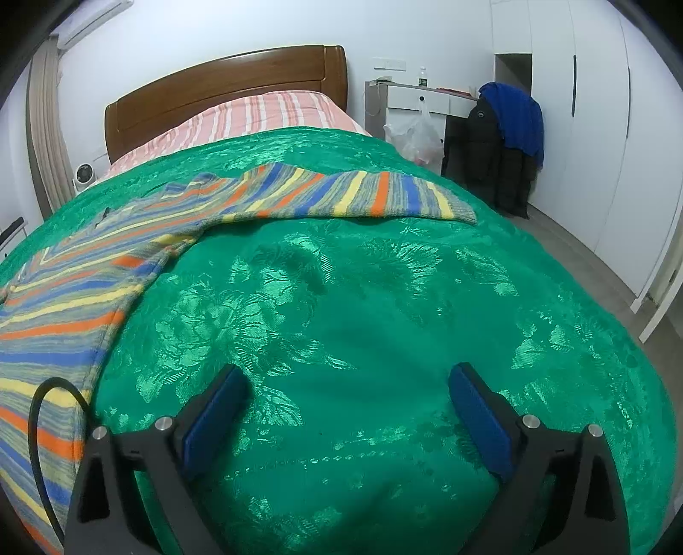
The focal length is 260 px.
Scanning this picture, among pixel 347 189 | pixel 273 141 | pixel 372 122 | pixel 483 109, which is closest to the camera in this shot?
pixel 347 189

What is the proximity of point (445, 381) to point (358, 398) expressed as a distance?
0.038 meters

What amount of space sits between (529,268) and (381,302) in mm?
116

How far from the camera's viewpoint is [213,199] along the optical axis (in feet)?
0.926

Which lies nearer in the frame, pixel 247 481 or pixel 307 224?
pixel 247 481

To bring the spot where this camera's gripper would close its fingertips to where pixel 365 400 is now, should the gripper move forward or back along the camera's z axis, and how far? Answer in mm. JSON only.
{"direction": "back", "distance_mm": 32}

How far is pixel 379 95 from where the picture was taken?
4.275ft

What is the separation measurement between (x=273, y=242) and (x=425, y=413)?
6.01 inches

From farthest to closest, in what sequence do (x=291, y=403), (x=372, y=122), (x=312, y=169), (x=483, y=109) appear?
(x=372, y=122) > (x=483, y=109) > (x=312, y=169) > (x=291, y=403)

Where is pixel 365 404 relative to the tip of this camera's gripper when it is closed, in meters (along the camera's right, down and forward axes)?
(0.008, 0.007, -0.033)

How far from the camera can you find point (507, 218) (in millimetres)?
1557

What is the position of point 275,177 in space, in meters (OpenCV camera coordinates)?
(-0.087, -0.147, 0.305)

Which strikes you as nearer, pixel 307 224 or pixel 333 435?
pixel 333 435

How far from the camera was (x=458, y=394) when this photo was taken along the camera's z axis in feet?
0.297

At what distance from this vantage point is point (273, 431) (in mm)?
87

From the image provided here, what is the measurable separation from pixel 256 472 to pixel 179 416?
33 millimetres

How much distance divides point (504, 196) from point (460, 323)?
1928mm

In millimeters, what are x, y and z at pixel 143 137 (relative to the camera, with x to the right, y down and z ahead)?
(-1417, -1101, 1202)

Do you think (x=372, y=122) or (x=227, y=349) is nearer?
(x=227, y=349)

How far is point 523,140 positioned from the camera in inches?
50.16

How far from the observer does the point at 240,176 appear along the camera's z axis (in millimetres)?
326

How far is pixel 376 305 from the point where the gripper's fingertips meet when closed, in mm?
34

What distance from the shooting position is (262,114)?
113.4 cm

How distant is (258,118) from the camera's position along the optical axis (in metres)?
1.123

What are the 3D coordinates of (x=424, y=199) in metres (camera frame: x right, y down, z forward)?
(0.077, -0.089, 0.231)

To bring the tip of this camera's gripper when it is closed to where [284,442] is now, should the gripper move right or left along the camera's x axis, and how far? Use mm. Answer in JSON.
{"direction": "left", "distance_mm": 23}

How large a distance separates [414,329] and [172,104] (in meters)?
2.054
